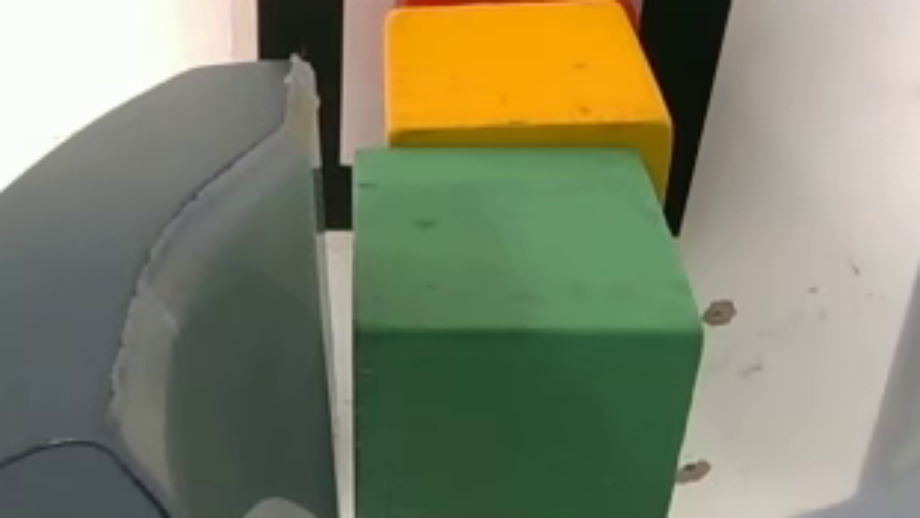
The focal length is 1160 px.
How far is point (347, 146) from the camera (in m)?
0.258
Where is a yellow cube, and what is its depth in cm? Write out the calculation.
Position in the image: (480, 75)
Opposite edges: (386, 97), (661, 97)
Span in the image = 661 - 386 = 275 px
Real span ≈ 4.0 cm
Distance from the camera = focal length * real span / span in the image = 1160 * 4.0 / 275 = 16.9 cm
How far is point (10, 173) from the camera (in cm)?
26.6
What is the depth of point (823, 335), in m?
0.282
